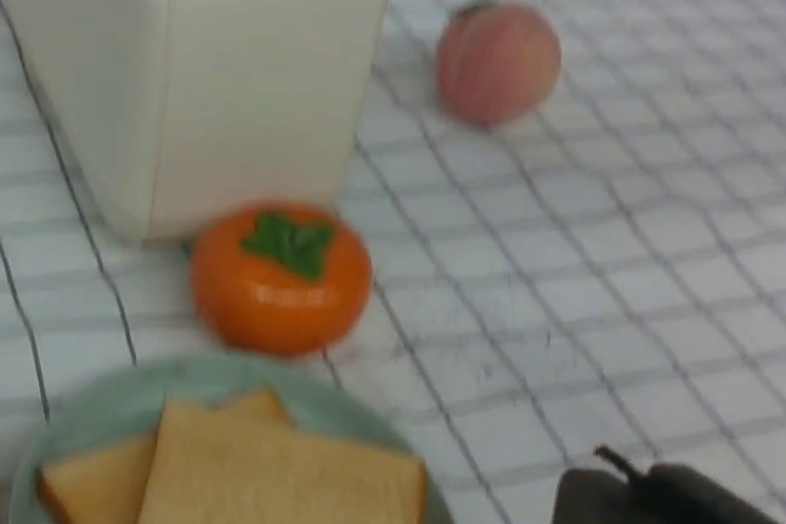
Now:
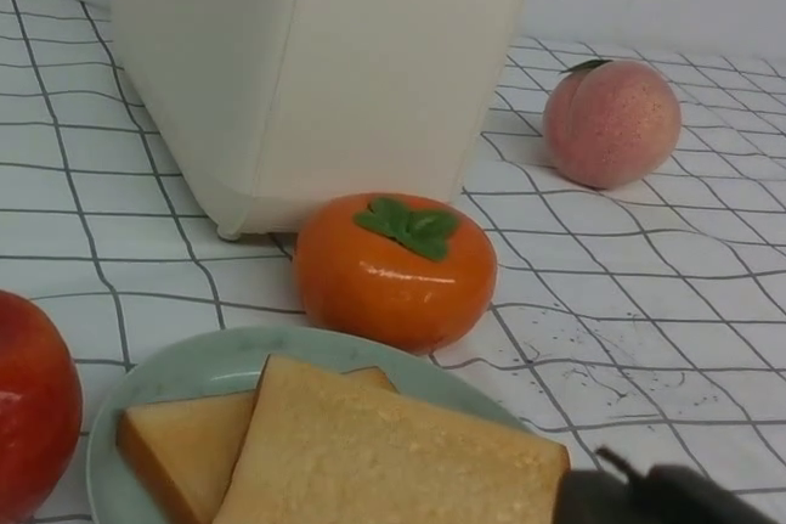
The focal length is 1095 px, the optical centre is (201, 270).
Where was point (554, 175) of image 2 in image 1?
[445, 116]
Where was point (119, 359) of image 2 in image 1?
[37, 401]
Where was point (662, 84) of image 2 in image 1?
[543, 25]
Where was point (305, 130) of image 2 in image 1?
[192, 169]
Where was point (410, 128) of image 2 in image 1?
[290, 153]
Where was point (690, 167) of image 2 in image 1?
[579, 82]
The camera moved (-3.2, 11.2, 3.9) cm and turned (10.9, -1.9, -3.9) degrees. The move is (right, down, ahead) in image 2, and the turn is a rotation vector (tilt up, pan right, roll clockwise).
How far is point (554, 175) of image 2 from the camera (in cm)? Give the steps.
Same point in image 1: (445, 116)
Lens distortion: small
Corrected for the turn = (445, 116) rotated by (-10.9, 1.9, 3.9) degrees = (484, 343)
Disparity in y = 343 - 175 = 168 px
Pixels from centre = 343 - 270 = 73 px
Depth = (focal length * move down - pixels from centre * move ahead) / disparity = (1095 * 11.2 - 73 * 3.9) / 168 = (12264 - 284.7) / 168 = 11979.3 / 168 = 71.3 cm
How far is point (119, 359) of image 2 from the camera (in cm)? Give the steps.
Same point in image 1: (37, 401)
Lens distortion: small
Corrected for the turn = (37, 401) rotated by (-10.9, 1.9, 3.9) degrees = (52, 608)
Disparity in y = 608 - 359 = 249 px
Pixels from centre = 608 - 270 = 338 px
Depth = (focal length * move down - pixels from centre * move ahead) / disparity = (1095 * 11.2 - 338 * 3.9) / 249 = (12264 - 1318.2) / 249 = 10945.8 / 249 = 44.0 cm
